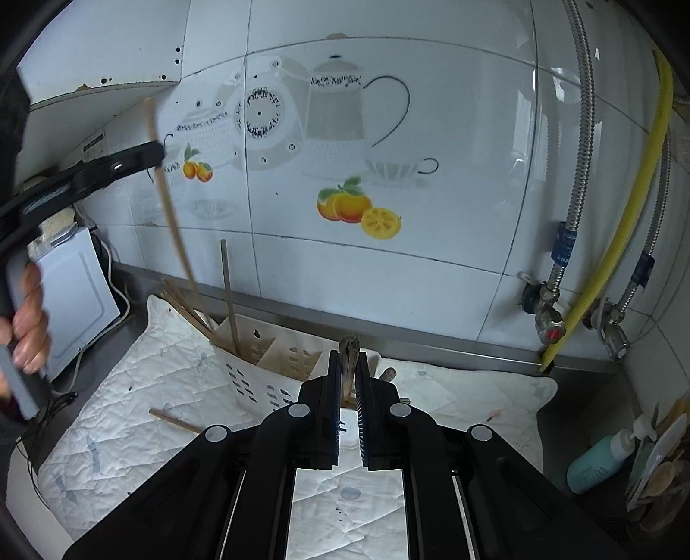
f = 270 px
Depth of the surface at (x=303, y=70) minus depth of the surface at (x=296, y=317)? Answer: about -16.6 centimeters
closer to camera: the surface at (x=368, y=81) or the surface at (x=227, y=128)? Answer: the surface at (x=368, y=81)
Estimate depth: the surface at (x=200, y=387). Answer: about 37.9 centimeters
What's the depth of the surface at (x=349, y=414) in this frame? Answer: about 27.0 centimeters
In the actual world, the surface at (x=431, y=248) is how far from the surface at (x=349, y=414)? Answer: about 20.7 centimeters
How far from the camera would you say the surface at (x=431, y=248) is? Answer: about 29.0 centimeters
